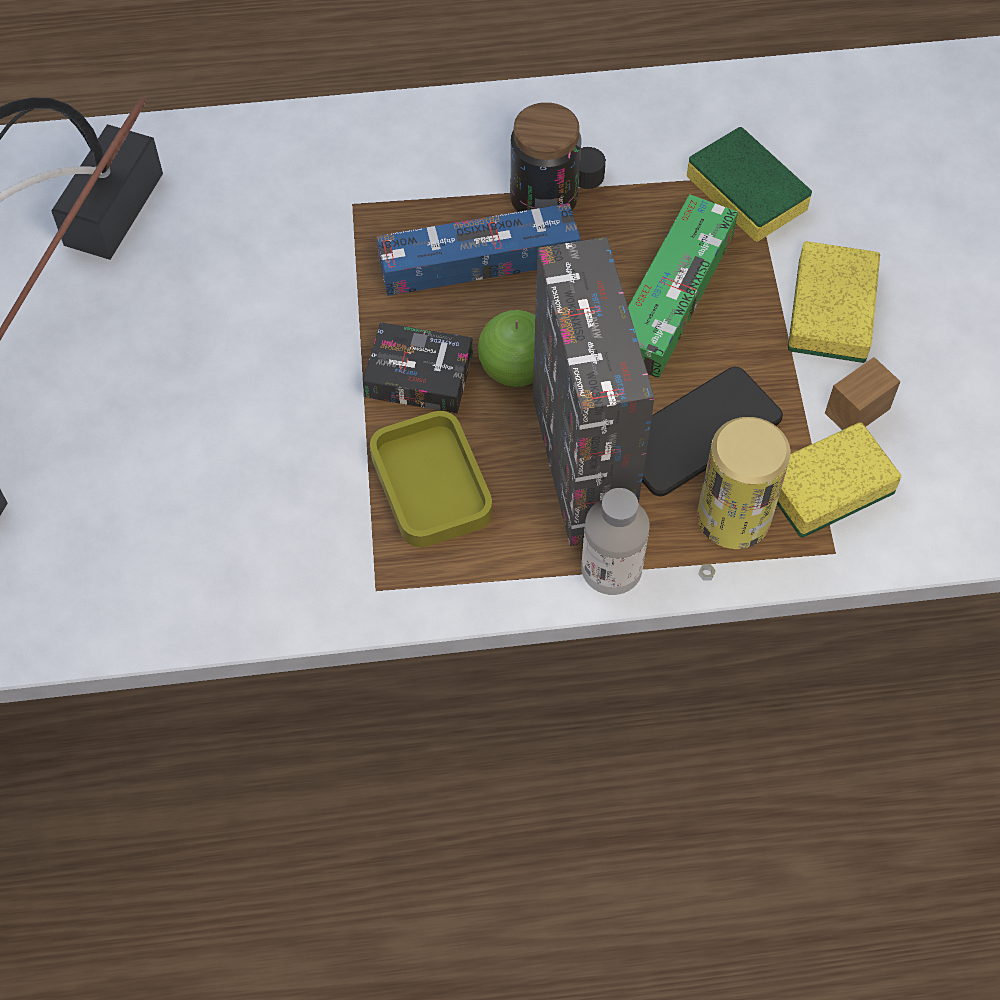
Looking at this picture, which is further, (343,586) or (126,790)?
(126,790)

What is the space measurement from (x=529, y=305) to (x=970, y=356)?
0.424 m

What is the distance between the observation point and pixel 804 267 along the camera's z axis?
62.23 inches

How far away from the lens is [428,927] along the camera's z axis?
207.7 cm

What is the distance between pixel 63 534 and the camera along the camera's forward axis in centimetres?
146.7

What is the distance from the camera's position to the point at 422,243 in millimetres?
1583

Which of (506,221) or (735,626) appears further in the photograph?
(735,626)

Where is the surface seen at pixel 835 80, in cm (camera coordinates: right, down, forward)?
(35.6, -44.5, 174.2)

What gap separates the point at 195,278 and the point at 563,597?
0.497m

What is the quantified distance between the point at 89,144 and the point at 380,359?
0.342 metres

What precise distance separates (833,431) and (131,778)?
111.8cm

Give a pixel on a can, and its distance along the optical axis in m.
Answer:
[742,482], 1.357 m

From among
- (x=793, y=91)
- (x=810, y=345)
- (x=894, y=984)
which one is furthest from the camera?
(x=894, y=984)

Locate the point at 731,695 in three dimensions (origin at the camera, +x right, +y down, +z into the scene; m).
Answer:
(0.315, 0.266, 2.236)

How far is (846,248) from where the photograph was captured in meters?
1.592

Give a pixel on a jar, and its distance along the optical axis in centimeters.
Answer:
[545, 157], 156.0 centimeters

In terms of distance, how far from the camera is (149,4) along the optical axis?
2.891 m

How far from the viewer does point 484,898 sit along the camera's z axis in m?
2.096

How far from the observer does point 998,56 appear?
5.774 ft
